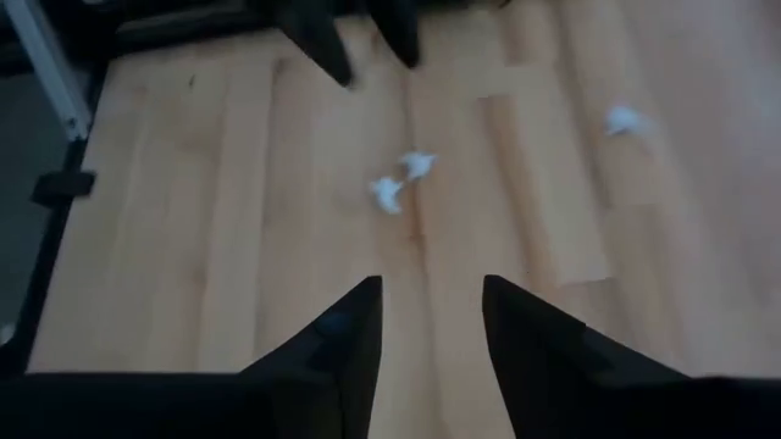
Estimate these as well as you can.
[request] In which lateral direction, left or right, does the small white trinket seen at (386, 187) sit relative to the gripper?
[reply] For the small white trinket seen at (386, 187), it's left.
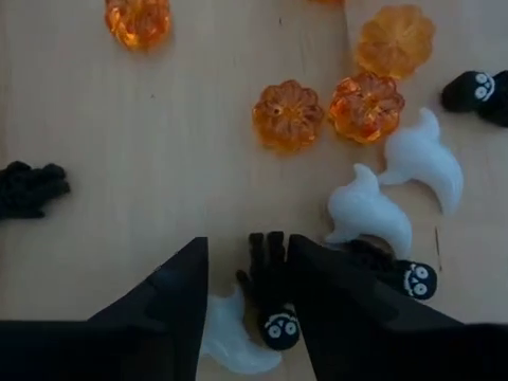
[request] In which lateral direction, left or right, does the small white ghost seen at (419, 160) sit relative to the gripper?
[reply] For the small white ghost seen at (419, 160), it's right.
